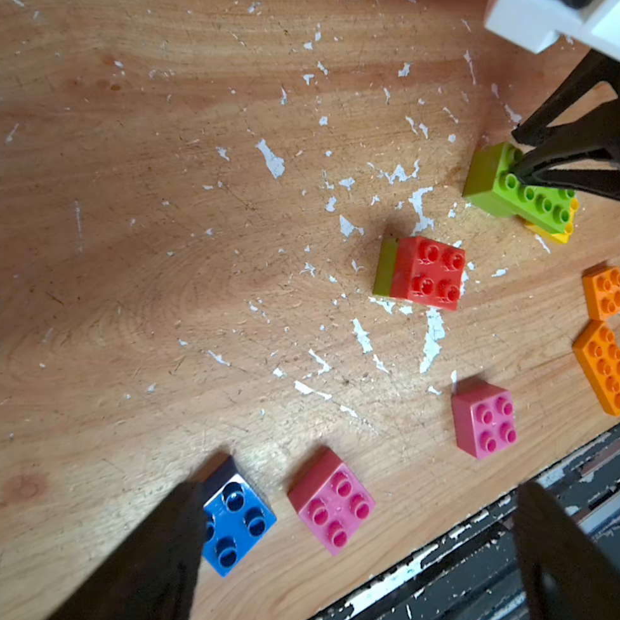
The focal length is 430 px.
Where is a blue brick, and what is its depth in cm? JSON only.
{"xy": [241, 518], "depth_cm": 19.6}
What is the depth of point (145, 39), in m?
0.20
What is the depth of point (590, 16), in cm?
15.4
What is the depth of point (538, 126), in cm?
25.5
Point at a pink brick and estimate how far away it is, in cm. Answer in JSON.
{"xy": [330, 499], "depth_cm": 21.5}
